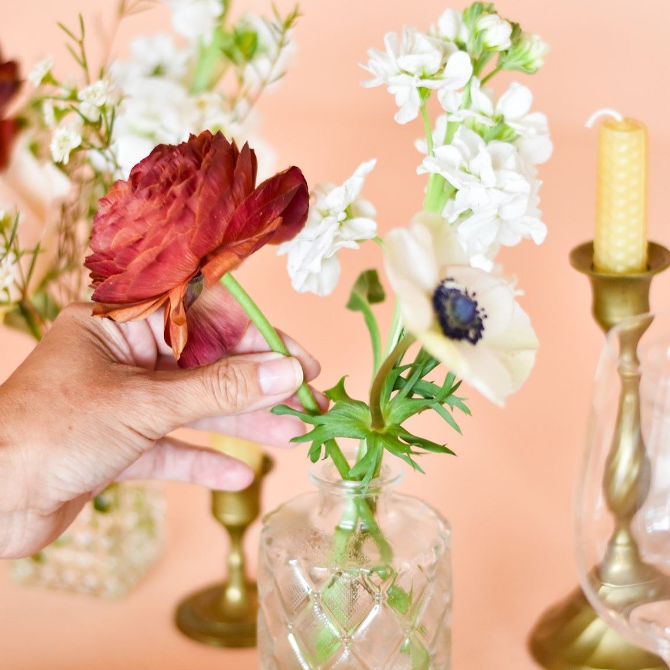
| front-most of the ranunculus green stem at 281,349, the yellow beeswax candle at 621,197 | The ranunculus green stem |
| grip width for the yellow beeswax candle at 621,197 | 0.9 in |
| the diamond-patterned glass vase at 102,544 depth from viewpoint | 32.2 in |
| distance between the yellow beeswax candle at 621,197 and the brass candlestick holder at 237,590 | 11.2 in |
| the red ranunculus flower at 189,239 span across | 3.0 in |
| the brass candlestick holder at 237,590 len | 4.0 in |
